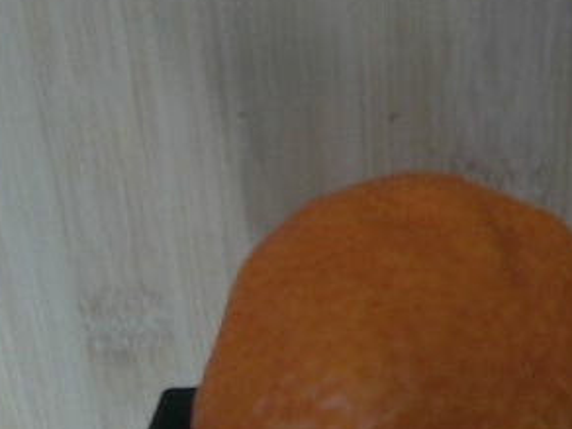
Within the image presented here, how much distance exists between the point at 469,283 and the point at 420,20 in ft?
0.156

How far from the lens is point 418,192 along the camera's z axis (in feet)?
0.506

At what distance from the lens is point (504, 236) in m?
0.146

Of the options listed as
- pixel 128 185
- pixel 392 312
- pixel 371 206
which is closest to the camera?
pixel 392 312

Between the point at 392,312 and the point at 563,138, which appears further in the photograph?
the point at 563,138

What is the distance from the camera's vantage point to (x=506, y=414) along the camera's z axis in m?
0.122

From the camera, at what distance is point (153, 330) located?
194 mm

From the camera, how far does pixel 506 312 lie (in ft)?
0.436

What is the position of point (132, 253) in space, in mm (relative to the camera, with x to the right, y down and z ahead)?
(-31, 8, 185)

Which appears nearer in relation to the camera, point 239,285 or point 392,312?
point 392,312

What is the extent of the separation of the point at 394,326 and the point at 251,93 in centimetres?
5.6

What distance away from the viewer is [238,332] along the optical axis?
14.3 centimetres

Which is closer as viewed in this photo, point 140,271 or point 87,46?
point 87,46

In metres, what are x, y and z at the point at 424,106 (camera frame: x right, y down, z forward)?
(0.025, -0.019, 0.162)

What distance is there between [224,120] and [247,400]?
0.187 feet

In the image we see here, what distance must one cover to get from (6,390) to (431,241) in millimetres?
112

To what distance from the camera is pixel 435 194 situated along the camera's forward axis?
0.153 m

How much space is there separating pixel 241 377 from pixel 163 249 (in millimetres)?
54

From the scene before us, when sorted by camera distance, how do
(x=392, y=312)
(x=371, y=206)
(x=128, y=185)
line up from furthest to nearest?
1. (x=128, y=185)
2. (x=371, y=206)
3. (x=392, y=312)

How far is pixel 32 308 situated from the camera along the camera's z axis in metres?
0.195

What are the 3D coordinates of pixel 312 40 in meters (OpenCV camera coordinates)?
(0.005, -0.031, 0.158)

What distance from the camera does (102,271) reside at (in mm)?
188
